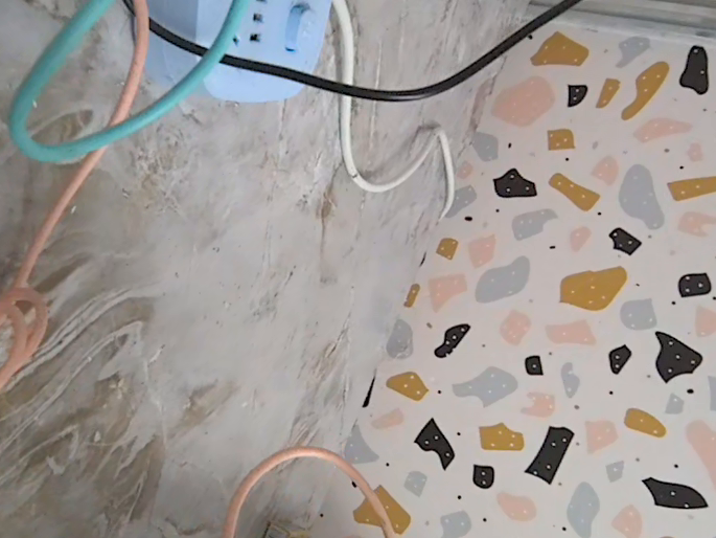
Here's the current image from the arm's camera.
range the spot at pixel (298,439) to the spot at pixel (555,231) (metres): 0.375
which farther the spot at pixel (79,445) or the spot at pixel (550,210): spot at pixel (550,210)
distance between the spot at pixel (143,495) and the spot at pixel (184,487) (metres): 0.040
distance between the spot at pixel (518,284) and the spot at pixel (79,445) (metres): 0.564
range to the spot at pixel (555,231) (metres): 0.774
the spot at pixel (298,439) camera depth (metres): 0.531
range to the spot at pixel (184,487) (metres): 0.374
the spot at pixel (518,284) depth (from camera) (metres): 0.765
